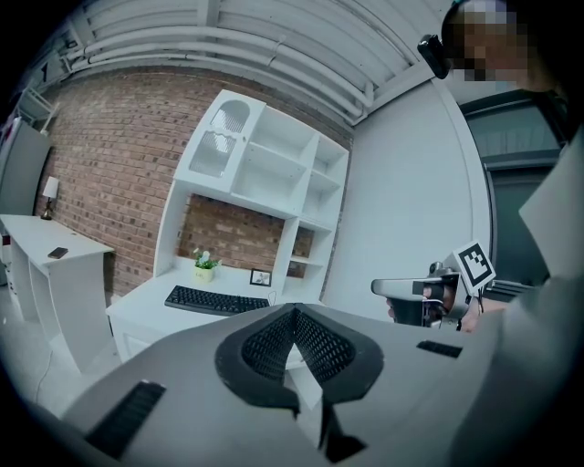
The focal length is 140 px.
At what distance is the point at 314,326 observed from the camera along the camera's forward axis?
0.265 ft

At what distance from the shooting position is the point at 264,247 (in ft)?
3.431

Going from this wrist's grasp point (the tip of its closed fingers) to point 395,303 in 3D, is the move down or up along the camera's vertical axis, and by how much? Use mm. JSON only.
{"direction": "down", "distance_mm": 48}

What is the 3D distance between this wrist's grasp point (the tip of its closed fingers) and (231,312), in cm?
49.8

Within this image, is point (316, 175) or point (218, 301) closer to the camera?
point (218, 301)

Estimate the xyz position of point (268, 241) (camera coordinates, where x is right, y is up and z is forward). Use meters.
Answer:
(-0.188, -0.062, 1.058)

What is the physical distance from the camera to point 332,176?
1053 millimetres

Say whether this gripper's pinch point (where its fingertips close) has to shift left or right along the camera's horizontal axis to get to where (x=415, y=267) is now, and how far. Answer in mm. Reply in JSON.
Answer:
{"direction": "right", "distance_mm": 761}

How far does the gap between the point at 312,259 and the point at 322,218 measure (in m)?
0.326

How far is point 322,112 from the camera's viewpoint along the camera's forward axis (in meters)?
1.250

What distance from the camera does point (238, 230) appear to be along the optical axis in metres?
0.965

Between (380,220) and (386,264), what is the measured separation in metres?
0.351

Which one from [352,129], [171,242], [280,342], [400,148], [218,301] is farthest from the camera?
[352,129]

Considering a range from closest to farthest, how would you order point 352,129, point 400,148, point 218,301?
point 218,301 < point 400,148 < point 352,129

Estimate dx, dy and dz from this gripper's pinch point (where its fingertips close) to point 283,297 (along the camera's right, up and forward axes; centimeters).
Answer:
(-6.9, -35.6, 71.4)

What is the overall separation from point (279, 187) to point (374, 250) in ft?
2.891

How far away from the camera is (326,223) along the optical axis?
2.932 feet

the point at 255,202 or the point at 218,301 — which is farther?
the point at 255,202

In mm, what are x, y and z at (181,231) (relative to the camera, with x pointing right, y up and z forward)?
(-775, 15, 802)

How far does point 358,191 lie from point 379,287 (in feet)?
4.301

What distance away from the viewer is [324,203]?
1.060m

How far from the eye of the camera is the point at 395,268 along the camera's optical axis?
799 millimetres

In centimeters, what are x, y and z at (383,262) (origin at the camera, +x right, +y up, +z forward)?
(66.3, -21.2, 89.1)

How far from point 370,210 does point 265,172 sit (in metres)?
0.919

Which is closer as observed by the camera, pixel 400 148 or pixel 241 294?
pixel 241 294

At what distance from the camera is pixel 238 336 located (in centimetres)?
6.0

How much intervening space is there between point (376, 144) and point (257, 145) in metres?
1.199
